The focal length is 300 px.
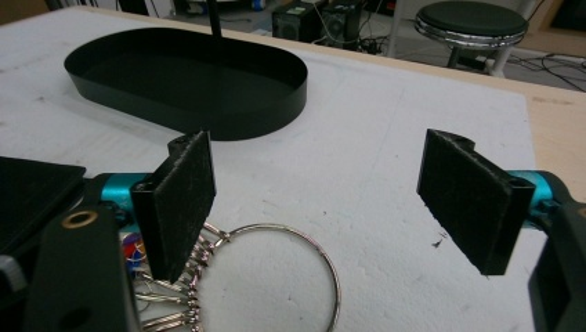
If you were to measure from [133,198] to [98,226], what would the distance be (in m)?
0.011

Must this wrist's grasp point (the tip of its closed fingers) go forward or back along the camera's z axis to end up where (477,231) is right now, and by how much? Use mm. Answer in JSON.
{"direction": "back", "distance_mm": 31}

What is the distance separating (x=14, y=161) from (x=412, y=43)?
2.283 meters

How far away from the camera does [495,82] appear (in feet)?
1.247

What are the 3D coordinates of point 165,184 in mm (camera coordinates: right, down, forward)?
(-33, 5, 77)

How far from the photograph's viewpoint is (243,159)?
0.845 feet

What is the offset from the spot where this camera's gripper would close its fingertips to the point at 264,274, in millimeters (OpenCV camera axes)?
(-26, 59, 68)

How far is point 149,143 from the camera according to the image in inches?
10.86

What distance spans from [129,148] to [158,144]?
0.025 m

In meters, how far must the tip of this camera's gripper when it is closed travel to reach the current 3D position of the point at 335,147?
0.161

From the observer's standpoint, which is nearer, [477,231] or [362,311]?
[477,231]

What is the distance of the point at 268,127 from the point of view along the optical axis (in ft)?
0.914

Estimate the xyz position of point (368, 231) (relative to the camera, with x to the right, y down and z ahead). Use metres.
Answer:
(0.051, 0.045, 0.202)

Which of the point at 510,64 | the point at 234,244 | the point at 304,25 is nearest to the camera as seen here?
the point at 234,244

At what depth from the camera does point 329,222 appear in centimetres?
20.9

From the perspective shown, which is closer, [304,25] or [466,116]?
[466,116]

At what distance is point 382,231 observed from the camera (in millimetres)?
202

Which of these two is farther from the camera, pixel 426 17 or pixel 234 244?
pixel 426 17

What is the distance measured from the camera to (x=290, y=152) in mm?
263

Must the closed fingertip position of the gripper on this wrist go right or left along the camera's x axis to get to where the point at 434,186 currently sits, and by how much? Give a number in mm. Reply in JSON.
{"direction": "right", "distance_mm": 40}

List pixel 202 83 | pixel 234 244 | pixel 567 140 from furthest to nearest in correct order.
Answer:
1. pixel 202 83
2. pixel 567 140
3. pixel 234 244

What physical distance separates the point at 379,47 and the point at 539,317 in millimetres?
2094

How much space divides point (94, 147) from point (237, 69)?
0.186 meters

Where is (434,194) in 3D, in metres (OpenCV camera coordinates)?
(0.048, 0.010, 0.102)

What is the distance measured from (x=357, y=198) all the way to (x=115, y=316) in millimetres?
194

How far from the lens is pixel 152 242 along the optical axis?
0.075m

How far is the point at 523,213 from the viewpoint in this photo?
0.236 feet
